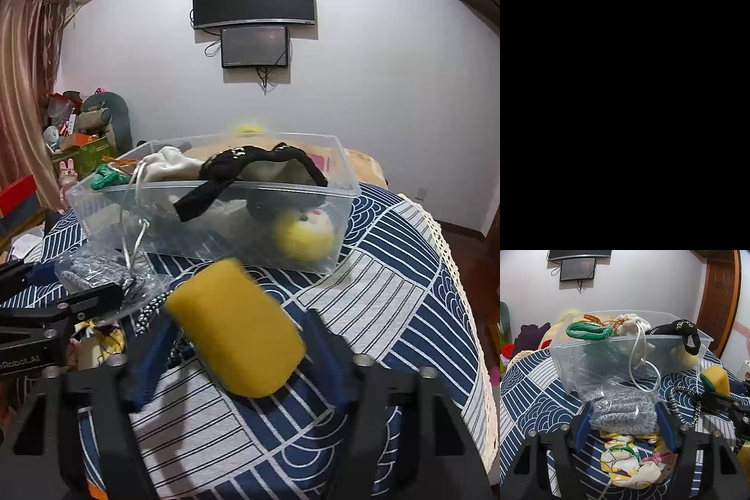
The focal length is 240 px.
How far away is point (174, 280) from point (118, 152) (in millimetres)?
1693

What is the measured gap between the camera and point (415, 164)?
50.10 inches

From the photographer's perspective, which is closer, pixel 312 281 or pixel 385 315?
pixel 385 315

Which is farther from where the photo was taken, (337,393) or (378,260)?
(378,260)

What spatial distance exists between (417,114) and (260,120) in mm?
1053

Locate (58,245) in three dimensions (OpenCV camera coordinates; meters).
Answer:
(-0.265, -0.009, 0.252)

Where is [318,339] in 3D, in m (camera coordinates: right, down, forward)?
(0.028, 0.036, 0.089)

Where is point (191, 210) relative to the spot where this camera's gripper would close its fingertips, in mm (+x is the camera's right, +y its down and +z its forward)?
(-27, -61, 1)

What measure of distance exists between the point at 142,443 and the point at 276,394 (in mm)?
77

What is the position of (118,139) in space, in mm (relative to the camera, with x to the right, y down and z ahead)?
(-911, -785, 1348)

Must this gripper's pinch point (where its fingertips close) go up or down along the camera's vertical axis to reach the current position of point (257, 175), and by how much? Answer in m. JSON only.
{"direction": "up", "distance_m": 0.086}

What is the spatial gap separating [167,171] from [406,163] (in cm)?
167.7

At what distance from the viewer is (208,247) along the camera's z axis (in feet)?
0.606

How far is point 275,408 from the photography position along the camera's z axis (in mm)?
102

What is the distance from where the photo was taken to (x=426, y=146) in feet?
3.830

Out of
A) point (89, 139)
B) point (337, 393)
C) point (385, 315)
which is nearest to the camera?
point (337, 393)

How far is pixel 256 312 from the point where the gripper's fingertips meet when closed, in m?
0.027

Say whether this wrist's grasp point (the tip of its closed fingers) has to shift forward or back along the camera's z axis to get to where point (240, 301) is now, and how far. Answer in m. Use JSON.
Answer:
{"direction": "back", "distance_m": 0.025}

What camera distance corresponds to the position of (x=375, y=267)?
0.545 ft

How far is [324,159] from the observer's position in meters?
0.259

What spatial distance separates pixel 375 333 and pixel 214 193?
0.130m

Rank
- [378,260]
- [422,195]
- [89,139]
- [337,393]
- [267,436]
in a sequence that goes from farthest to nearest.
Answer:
1. [422,195]
2. [89,139]
3. [378,260]
4. [267,436]
5. [337,393]

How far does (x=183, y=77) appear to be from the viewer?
121.0 centimetres

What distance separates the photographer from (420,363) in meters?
0.104

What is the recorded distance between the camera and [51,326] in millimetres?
87

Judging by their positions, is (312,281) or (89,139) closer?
(312,281)

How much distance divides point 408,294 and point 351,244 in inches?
2.67
